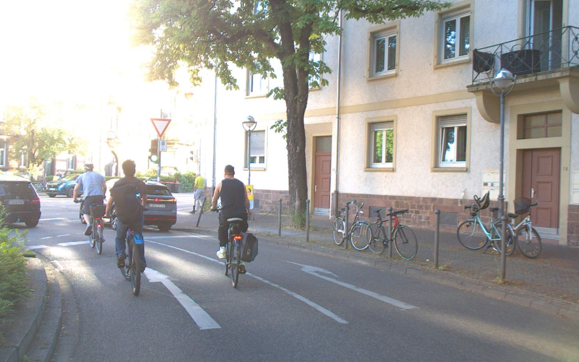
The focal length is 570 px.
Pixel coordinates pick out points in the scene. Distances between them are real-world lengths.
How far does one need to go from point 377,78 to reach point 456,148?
4019 millimetres

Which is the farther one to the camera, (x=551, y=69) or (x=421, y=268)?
(x=551, y=69)

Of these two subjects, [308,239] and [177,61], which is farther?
[177,61]

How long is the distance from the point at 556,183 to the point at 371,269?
6582mm

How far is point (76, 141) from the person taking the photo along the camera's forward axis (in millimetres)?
47104

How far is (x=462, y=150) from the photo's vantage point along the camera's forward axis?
704 inches

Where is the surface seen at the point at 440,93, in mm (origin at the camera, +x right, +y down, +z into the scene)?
(4682, -2567, 17797)

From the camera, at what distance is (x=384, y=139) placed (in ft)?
65.6

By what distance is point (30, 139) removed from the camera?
47208mm

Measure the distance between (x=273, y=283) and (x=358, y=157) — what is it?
1242cm

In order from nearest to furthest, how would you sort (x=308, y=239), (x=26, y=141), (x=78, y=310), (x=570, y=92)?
(x=78, y=310)
(x=570, y=92)
(x=308, y=239)
(x=26, y=141)

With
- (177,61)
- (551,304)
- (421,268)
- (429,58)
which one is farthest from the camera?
(177,61)

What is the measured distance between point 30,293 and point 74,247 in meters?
7.96

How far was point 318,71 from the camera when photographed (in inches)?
736

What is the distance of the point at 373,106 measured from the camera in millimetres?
20188

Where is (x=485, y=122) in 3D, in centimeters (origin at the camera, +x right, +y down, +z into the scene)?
(557, -158, 1641)

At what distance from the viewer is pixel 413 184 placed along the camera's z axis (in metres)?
18.7

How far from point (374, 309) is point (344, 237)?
6.94 meters

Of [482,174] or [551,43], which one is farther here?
[482,174]

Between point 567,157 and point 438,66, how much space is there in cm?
520

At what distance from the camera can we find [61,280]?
8.63 metres

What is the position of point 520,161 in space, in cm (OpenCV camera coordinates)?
(618, -50, 1545)

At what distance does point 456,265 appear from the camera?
428 inches
